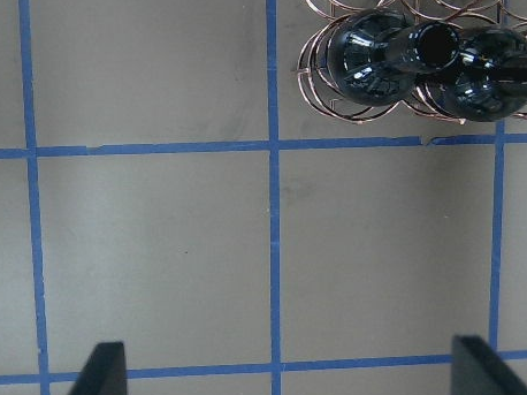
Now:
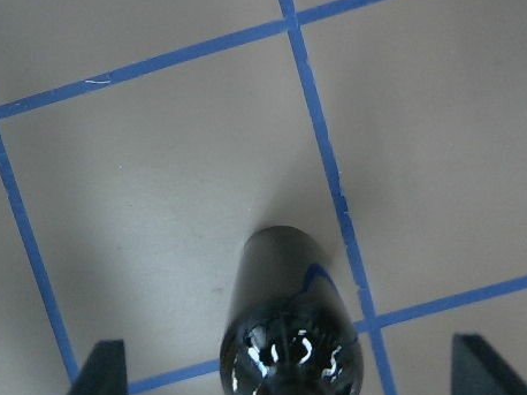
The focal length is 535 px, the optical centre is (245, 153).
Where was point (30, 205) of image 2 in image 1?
out of view
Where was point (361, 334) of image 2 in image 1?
[34, 384]
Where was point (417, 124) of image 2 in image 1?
[105, 246]
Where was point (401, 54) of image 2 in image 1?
[104, 195]
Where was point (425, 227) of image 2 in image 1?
[96, 318]
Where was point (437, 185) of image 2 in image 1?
[111, 291]
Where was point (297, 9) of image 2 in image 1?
[37, 145]
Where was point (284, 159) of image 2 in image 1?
[5, 247]
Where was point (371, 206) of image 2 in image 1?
[60, 295]
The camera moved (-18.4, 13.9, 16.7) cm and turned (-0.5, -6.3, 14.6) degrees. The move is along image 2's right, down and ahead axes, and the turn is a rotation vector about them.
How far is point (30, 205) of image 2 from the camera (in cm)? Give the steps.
Same point in image 1: out of view, so can't triangulate
Depth by eye ≈ 41.9 cm
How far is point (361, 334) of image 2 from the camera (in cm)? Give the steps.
Same point in image 1: (34, 384)
Lens distortion: small
Corrected for the turn = (34, 384) rotated by (0.5, 6.3, -14.6) degrees = (161, 409)
Disparity in x = 161 - 361 = -200 px
Pixels from centre = 161 - 245 = -84 px
Depth = (focal length × move right - pixels from centre × move ahead) / disparity = (535 × (-18.4) - (-84) × 16.7) / (-200) = (-9844 - (-1402.8)) / (-200) = -8441.2 / (-200) = 42.2 cm
